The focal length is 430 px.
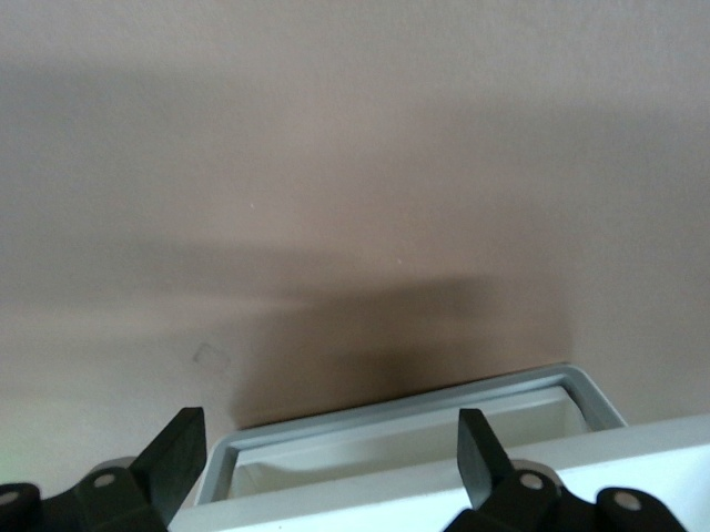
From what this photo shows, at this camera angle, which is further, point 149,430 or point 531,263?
point 149,430

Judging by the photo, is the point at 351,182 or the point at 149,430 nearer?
the point at 351,182

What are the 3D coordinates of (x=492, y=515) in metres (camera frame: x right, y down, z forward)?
(0.027, 0.050, 0.087)

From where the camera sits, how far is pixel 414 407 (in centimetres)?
32.1

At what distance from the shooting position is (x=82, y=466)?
1.193 ft

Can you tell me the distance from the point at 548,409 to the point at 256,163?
0.26m

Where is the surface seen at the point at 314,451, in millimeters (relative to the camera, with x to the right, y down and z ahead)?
(-33, 135, 319)

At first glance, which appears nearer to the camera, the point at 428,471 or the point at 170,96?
the point at 428,471

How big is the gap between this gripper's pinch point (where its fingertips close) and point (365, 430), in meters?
0.17

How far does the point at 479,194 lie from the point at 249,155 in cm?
13.6

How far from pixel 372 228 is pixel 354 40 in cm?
10.4

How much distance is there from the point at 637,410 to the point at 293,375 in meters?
0.28

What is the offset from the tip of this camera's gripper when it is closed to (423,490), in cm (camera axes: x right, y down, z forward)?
(3.9, 3.5, 2.6)

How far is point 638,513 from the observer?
9.2 cm

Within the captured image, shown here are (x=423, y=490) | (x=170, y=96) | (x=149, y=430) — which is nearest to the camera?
(x=423, y=490)

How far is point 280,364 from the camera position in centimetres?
31.5

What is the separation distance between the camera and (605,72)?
8.88 inches

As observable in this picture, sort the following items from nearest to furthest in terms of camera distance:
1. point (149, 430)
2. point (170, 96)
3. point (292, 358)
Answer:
point (170, 96) → point (292, 358) → point (149, 430)

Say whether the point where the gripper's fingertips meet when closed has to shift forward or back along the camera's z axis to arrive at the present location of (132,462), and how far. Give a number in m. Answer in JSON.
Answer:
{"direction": "back", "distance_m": 0.048}

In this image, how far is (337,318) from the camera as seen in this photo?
0.30 meters

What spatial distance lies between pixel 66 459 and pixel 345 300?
283 mm

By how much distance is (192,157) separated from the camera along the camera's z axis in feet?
0.79

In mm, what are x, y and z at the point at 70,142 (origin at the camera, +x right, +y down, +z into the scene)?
(-159, -71, 235)

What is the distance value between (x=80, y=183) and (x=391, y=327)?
0.695ft

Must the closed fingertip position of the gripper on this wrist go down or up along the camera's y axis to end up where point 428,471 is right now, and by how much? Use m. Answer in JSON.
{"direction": "down", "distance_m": 0.031}

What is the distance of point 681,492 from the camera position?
208mm

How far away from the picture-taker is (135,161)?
241mm
